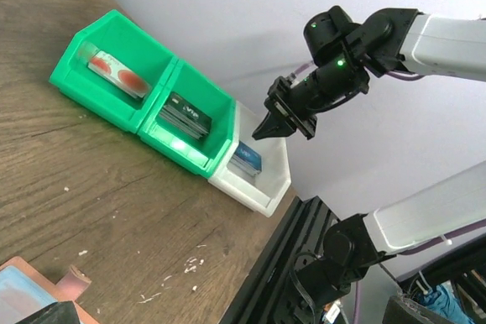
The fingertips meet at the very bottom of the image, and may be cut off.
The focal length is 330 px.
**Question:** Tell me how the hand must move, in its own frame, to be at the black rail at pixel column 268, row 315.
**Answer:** right by 5.0 cm / down by 24.6 cm / forward by 25.5 cm

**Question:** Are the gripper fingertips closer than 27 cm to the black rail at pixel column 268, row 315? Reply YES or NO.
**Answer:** NO

